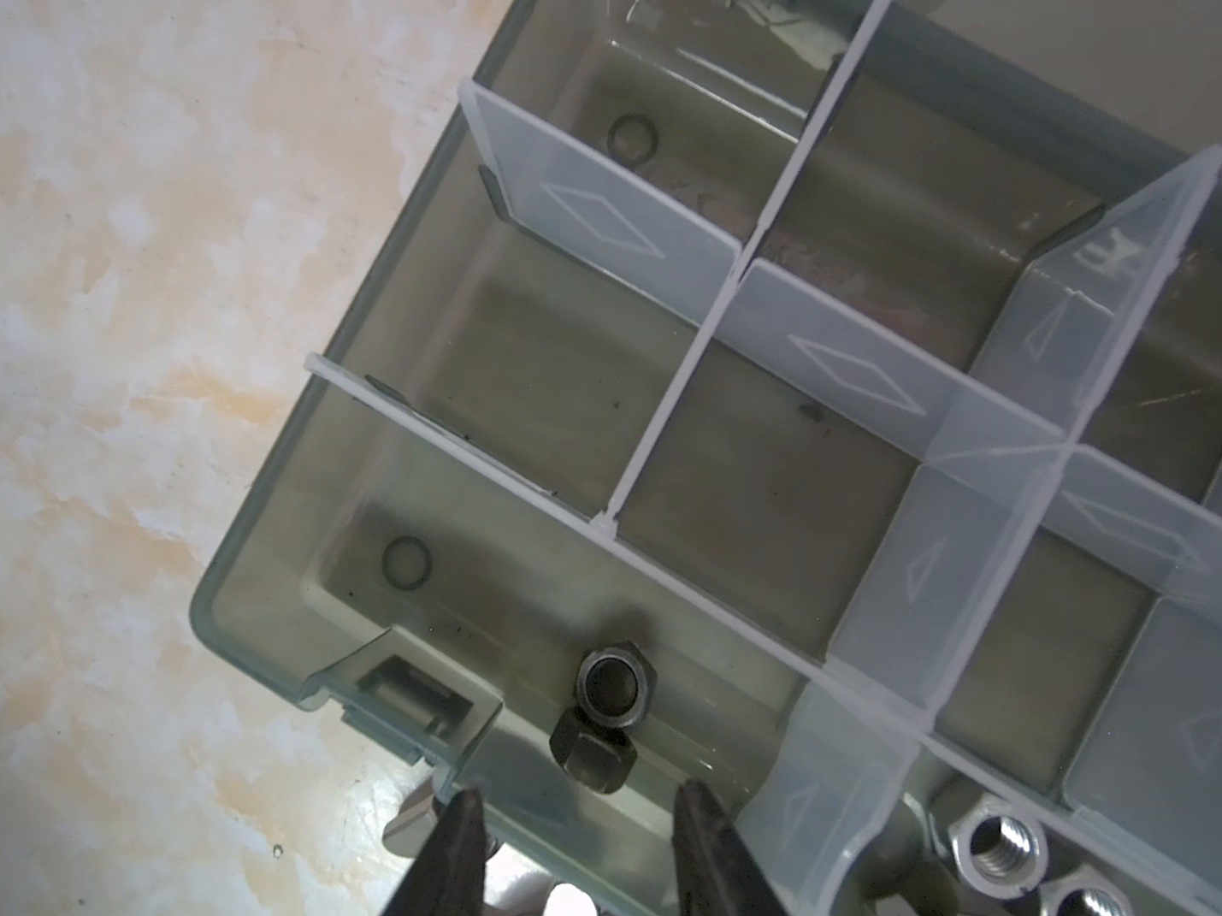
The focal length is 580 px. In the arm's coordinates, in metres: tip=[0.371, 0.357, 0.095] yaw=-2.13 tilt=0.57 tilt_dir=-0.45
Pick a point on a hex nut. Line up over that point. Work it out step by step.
Hex nut: pixel (615, 682)
Spot straight below the gripper: (604, 723)
Offset right in the image: about 0.002 m
Offset up in the image: about 0.010 m
Image right, in the arm's axes = (cos(yaw), sin(yaw)) = (cos(-2.13), sin(-2.13)) = (-0.531, -0.848)
Image up, in the arm's axes = (-sin(yaw), cos(yaw)) = (0.848, -0.531)
Move = offset right * image right + offset up * image up = 0.002 * (-0.531, -0.848) + 0.010 * (0.848, -0.531) = (0.007, -0.007) m
Goal = tip + move = (0.371, 0.357) + (0.007, -0.007) = (0.378, 0.350) m
Distance to move = sqrt(0.007^2 + (-0.007)^2) = 0.010 m
Already lined up (within 0.02 m)? 0.010 < 0.02, so yes
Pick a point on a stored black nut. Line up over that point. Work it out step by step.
Stored black nut: pixel (593, 750)
Spot straight below the gripper: (604, 723)
Offset right in the image: about -0.003 m
Offset up in the image: about -0.005 m
Image right, in the arm's axes = (cos(yaw), sin(yaw)) = (cos(-2.13), sin(-2.13)) = (-0.531, -0.848)
Image up, in the arm's axes = (-sin(yaw), cos(yaw)) = (0.848, -0.531)
Move = offset right * image right + offset up * image up = -0.003 * (-0.531, -0.848) + (-0.005) * (0.848, -0.531) = (-0.003, 0.005) m
Goal = tip + move = (0.371, 0.357) + (-0.003, 0.005) = (0.368, 0.362) m
Distance to move = sqrt((-0.003)^2 + 0.005^2) = 0.006 m
Already lined up (within 0.02 m)? 0.006 < 0.02, so yes
